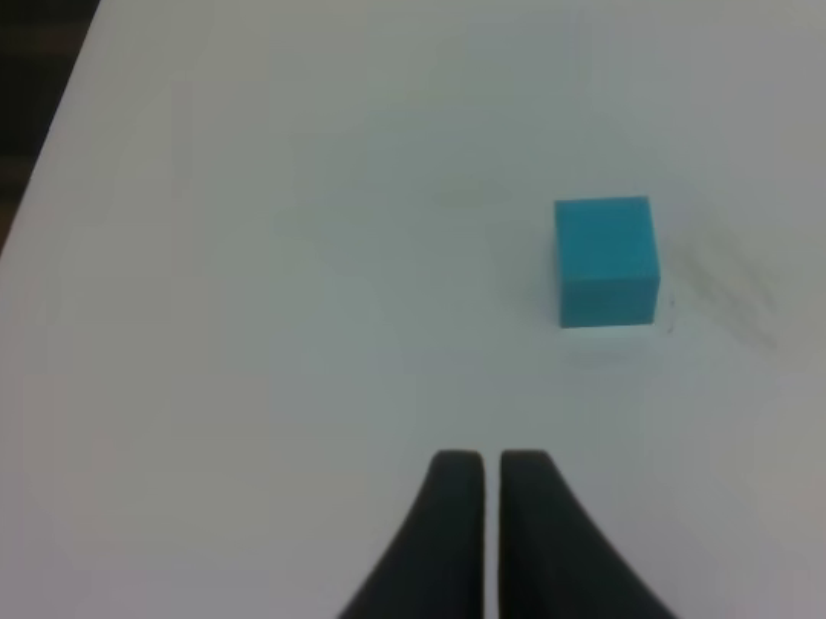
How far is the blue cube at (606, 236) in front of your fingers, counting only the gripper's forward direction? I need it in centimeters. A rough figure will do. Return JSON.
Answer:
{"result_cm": 24}
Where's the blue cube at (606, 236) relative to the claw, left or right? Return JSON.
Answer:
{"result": "right"}
